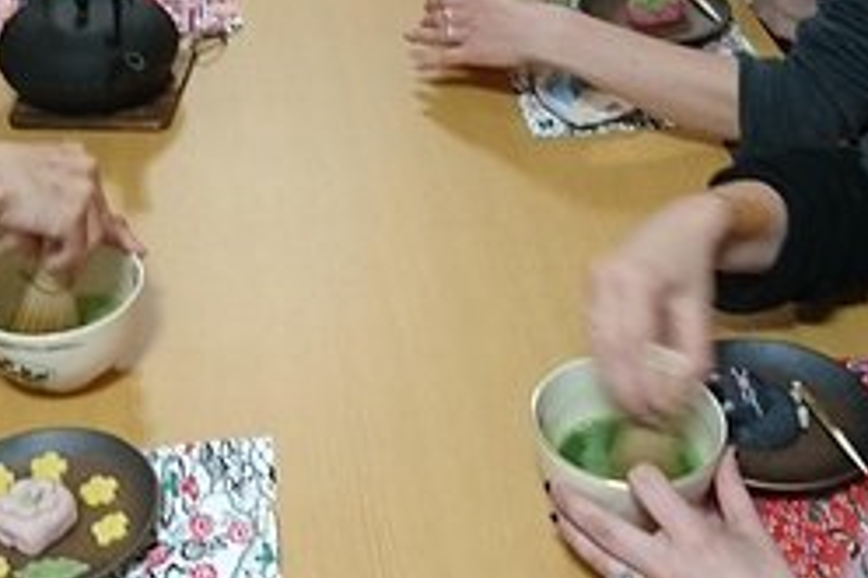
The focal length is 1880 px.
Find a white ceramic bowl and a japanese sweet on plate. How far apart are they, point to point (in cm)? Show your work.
White ceramic bowl: pixel (596, 404), depth ≈ 122.3 cm
Japanese sweet on plate: pixel (40, 516), depth ≈ 115.1 cm
Gap across the image ≈ 35.4 cm
Depth gap = 122.3 - 115.1 = 7.2 cm
Total distance = √(gap across the image² + depth gap²) = √(35.4² + 7.2²) = 36.1 cm
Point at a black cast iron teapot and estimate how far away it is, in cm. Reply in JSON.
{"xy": [85, 33], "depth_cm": 153.6}
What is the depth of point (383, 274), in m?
1.392
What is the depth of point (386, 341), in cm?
132.5
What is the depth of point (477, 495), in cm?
119.9
